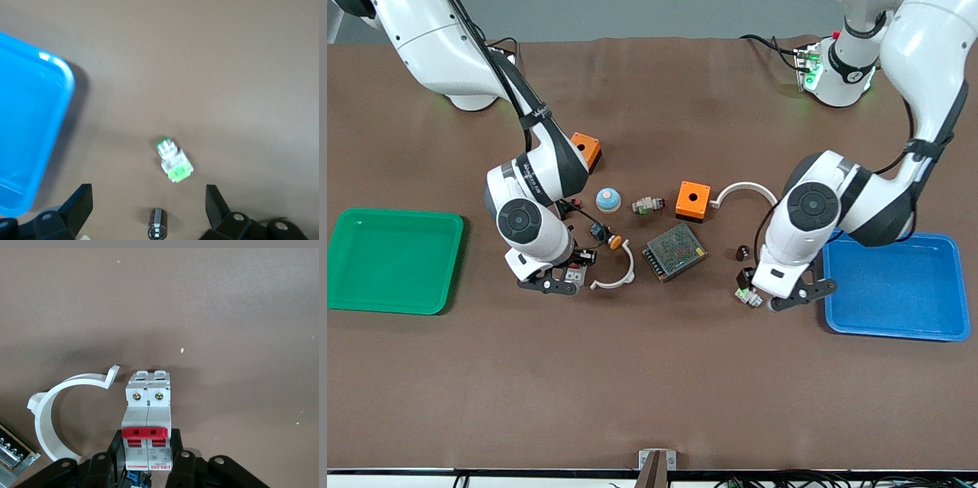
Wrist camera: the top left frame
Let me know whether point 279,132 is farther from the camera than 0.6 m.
no

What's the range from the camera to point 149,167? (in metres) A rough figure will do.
0.31 m

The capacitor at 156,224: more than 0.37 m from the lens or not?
no

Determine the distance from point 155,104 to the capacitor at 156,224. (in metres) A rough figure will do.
0.18 m

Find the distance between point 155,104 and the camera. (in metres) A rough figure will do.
0.30 m

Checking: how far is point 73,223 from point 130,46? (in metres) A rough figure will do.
0.25 m

